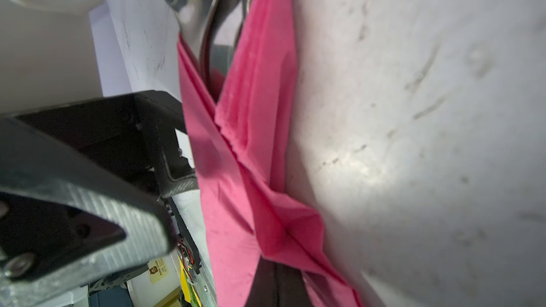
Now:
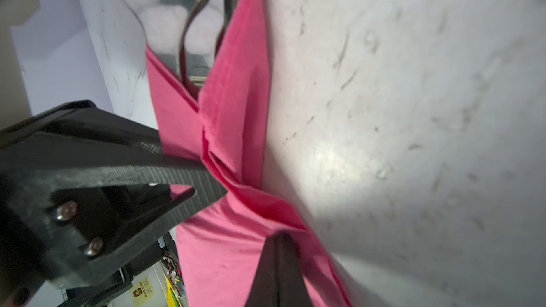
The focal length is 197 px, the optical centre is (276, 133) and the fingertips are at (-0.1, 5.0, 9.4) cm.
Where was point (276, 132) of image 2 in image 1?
[311, 153]
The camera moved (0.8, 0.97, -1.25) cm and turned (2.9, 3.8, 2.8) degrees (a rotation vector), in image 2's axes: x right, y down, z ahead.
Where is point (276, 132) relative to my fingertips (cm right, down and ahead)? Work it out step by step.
In image 1: (311, 153)
Lens distortion: small
Corrected for the turn = (311, 153) rotated by (-2.9, -3.8, -2.8) degrees = (299, 161)
Parallax in y = 161 - 132 = 29 px
Pixels from centre = 161 - 133 = 28 px
Depth = (focal length · move down - pixels from centre · move ahead) / parallax = (197 · 0.97 - 28 · (-1.25)) / 29 = (191.09 - (-35)) / 29 = 226.09 / 29 = 7.8 cm
Right of the camera = (x - centre x) · depth / focal length = (276 - 276) · 7.8 / 197 = 0.0 cm
Down from the camera = (y - centre y) · depth / focal length = (132 - 133) · 7.8 / 197 = 0.0 cm
From the fingertips = (right, down, depth) - fingertips = (0.0, 0.0, 7.8) - (-0.1, 5.0, 9.4) = (0.1, -5.0, -1.6) cm
Between the fingers? no
